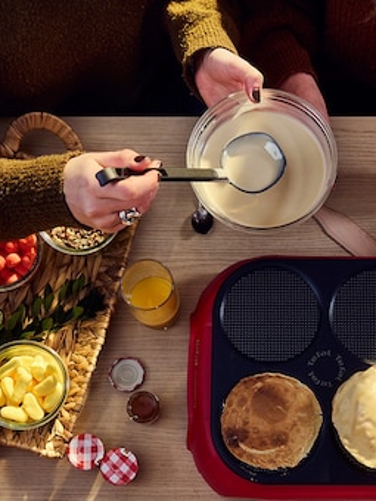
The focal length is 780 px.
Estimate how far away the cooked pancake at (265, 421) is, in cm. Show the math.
Edge pixels: (219, 421), (323, 421)
Physical size ≈ 16.8 cm
Size in pixels = 323 - 219 = 104 px
Depth = focal length * physical size / size in pixels = 780 * 16.8 / 104 = 126.0 cm
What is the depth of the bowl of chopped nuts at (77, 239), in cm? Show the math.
Edge pixels: (38, 233), (112, 242)
Physical size ≈ 13.8 cm
Size in pixels = sqrt((112 - 38)^2 + (242 - 233)^2) = 75 px
Depth = focal length * physical size / size in pixels = 780 * 13.8 / 75 = 143.5 cm
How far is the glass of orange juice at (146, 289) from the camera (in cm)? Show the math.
Edge pixels: (151, 259), (151, 328)
Physical size ≈ 12.6 cm
Size in pixels = 328 - 259 = 69 px
Depth = focal length * physical size / size in pixels = 780 * 12.6 / 69 = 142.4 cm
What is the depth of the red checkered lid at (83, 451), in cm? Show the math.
Edge pixels: (66, 451), (105, 451)
Physical size ≈ 6.9 cm
Size in pixels = 105 - 66 = 39 px
Depth = focal length * physical size / size in pixels = 780 * 6.9 / 39 = 138.0 cm
